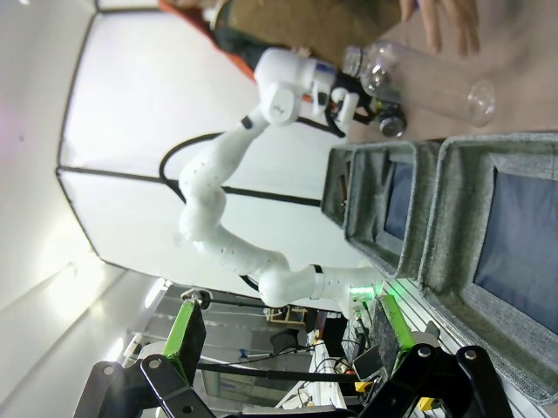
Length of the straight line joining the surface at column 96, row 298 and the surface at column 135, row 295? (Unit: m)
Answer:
0.98m
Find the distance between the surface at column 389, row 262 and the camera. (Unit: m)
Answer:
0.56m
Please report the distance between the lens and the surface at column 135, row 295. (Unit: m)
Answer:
3.45m
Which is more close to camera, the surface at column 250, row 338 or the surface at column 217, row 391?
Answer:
the surface at column 217, row 391
